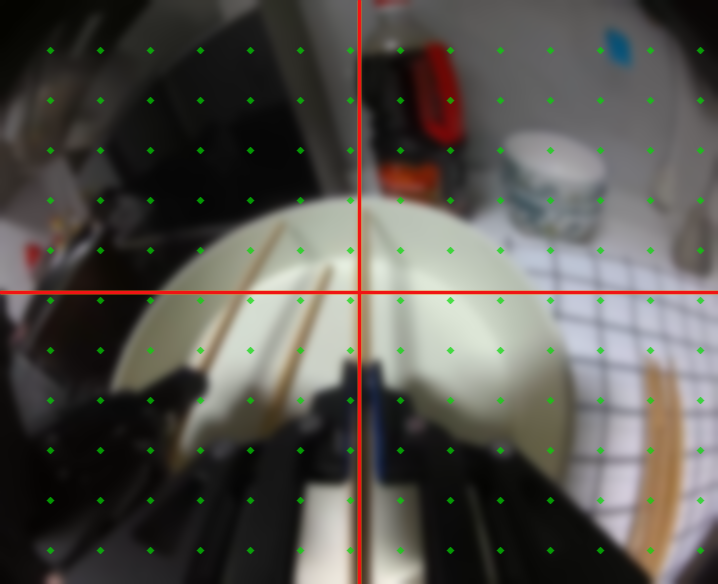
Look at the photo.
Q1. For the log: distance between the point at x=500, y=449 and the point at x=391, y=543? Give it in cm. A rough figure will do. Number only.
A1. 10

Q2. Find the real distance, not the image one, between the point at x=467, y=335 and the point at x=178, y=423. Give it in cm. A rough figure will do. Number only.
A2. 18

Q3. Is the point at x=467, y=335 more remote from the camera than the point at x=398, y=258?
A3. no

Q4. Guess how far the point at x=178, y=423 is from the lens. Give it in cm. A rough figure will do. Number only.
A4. 11

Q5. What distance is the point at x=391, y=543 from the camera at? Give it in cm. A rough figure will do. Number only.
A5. 10

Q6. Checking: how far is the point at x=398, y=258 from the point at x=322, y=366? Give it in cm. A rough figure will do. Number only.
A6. 10

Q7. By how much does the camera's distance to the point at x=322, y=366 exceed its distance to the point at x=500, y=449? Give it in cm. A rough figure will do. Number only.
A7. 12

